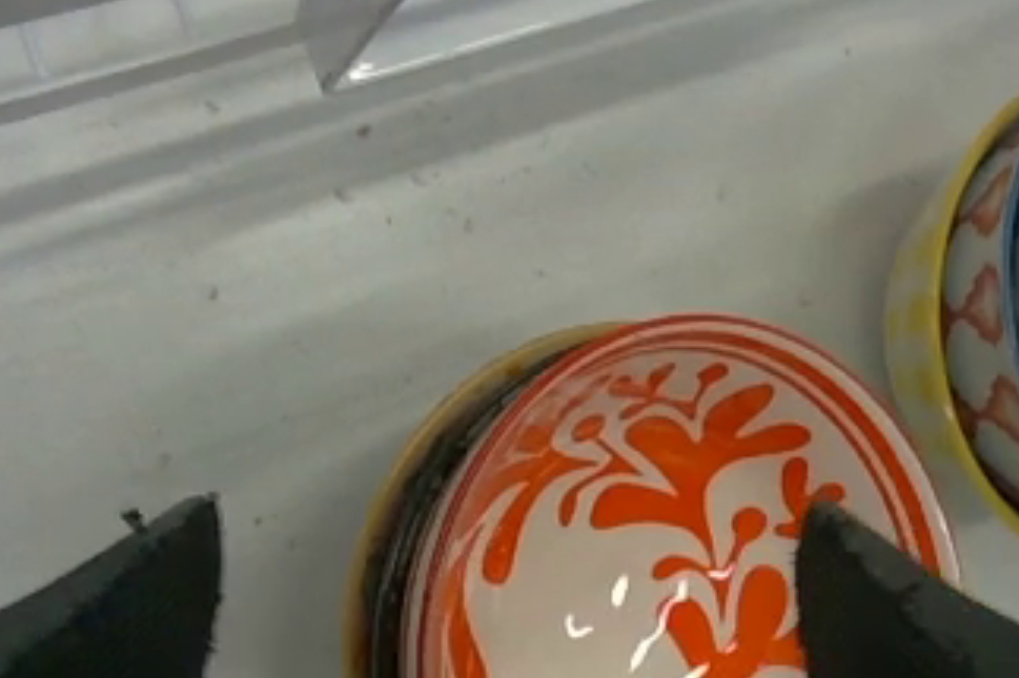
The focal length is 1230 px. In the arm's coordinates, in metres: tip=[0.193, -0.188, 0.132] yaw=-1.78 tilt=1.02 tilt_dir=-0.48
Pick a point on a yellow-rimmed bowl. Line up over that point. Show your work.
Yellow-rimmed bowl: at (916, 373)
Spot straight below the gripper: (346, 572)
Gap right in the picture: about 0.135 m
Gap up in the picture: about 0.044 m
Picture right, in the arm's axes = (cos(yaw), sin(yaw)) = (cos(-1.78), sin(-1.78)) = (-0.208, -0.978)
Picture up, in the arm's axes = (-sin(yaw), cos(yaw)) = (0.978, -0.208)
Move = gap right * picture right + gap up * picture up = 0.135 * (-0.208, -0.978) + 0.044 * (0.978, -0.208) = (0.015, -0.141) m
Goal = tip + move = (0.193, -0.188) + (0.015, -0.141) = (0.208, -0.329) m
Distance to move = sqrt(0.015^2 + (-0.141)^2) = 0.142 m
Lined up before moving (within 0.02 m)? 0.142 >= 0.02, so no
